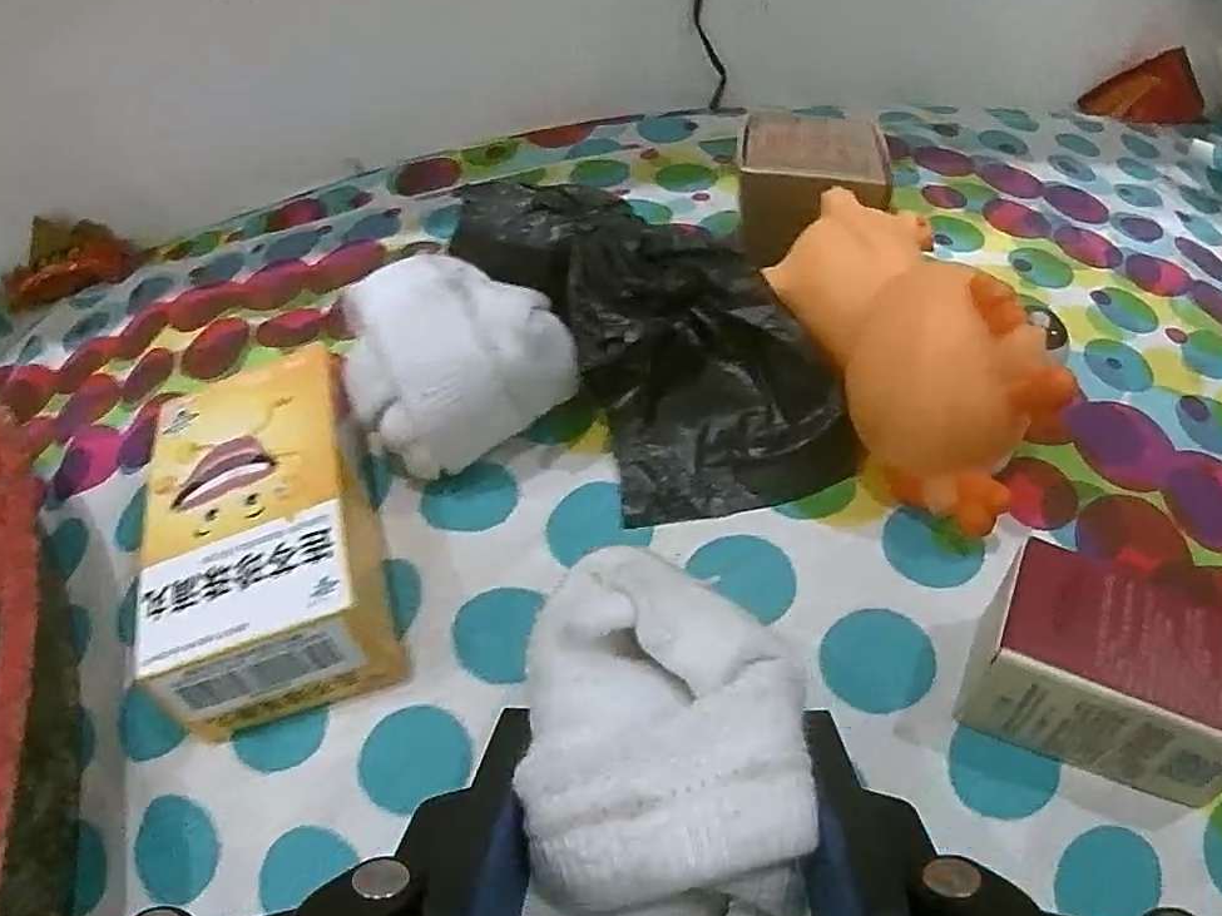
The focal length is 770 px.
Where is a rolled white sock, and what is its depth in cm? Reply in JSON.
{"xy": [657, 737], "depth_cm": 9.9}
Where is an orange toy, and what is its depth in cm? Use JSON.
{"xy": [935, 361], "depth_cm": 14.6}
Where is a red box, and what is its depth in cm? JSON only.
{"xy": [1134, 673], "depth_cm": 11.6}
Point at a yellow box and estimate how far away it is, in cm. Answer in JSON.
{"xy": [250, 544], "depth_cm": 14.1}
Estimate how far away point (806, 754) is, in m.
0.10
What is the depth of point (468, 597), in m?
0.17
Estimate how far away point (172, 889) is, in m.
0.12
